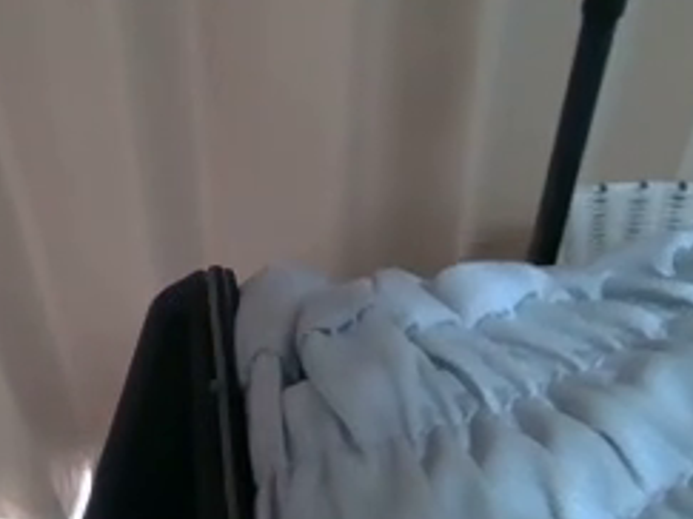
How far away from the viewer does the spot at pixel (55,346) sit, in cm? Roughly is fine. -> 92 cm, roughly.
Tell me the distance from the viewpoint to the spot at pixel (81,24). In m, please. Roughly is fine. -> Roughly 0.72 m from the viewpoint.
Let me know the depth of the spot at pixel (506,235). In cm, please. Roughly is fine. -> 119 cm.
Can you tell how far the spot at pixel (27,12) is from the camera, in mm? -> 701 mm from the camera.
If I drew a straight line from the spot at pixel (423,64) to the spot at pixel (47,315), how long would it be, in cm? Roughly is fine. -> Straight line: 44 cm.
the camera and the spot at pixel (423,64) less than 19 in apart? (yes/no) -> No
